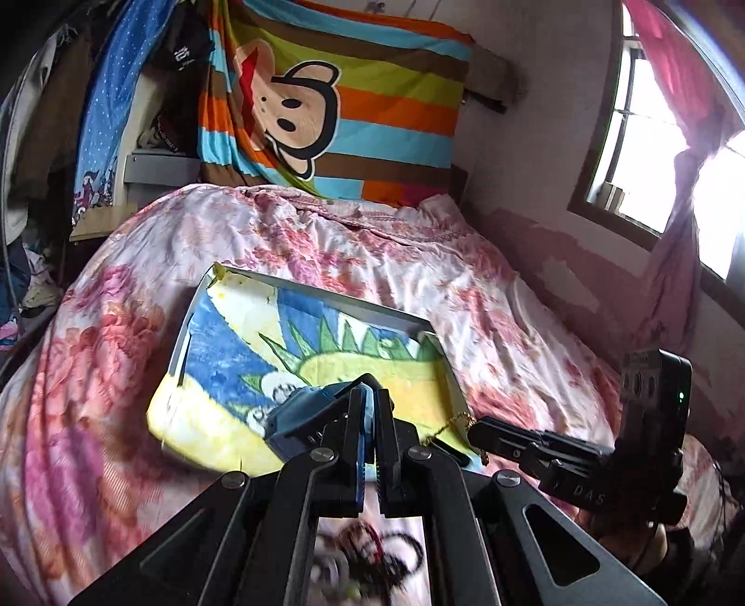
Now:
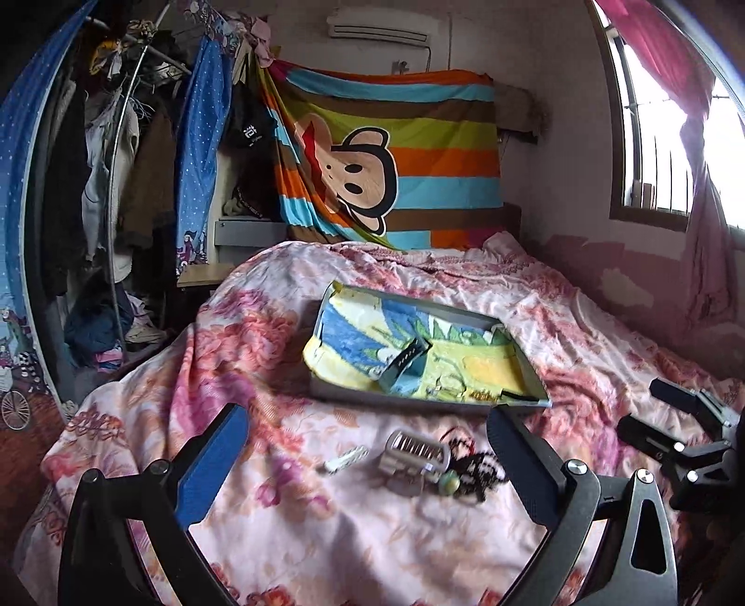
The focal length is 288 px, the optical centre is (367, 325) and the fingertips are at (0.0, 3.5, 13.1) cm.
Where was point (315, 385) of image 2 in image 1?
[170, 455]
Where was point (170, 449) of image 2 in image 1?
out of view
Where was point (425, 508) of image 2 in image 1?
out of view
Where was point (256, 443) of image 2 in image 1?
[113, 555]
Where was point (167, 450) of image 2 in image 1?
out of view
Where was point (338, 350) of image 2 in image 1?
[206, 384]
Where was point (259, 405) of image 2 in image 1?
[107, 492]
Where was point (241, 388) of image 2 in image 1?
[87, 457]
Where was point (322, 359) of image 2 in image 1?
[179, 410]
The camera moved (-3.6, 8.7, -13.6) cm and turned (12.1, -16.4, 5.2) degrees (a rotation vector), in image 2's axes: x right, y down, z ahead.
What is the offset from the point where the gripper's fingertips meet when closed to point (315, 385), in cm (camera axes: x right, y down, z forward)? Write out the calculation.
Match in image 1: (170, 455)
Lens distortion: too large to triangulate
Estimated depth ≈ 31.5 cm
Right of the camera ≈ -5.8 cm
Down from the camera ≈ 6.8 cm
From the fingertips = (right, down, depth) − fingertips = (-5.8, 6.8, 31.5) − (0.0, 3.5, 13.1) = (-5.8, 3.3, 18.4) cm
Would closing now pinch that exact spot? no
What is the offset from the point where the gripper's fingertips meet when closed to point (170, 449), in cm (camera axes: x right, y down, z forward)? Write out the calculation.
Match in image 1: out of view, so can't triangulate
Estimated depth ≈ 18.8 cm
Right of the camera ≈ -17.1 cm
Down from the camera ≈ 10.8 cm
From the fingertips = (right, down, depth) − fingertips = (-17.1, 10.8, 18.8) − (0.0, 3.5, 13.1) = (-17.1, 7.3, 5.7) cm
Would closing now pinch that exact spot? no
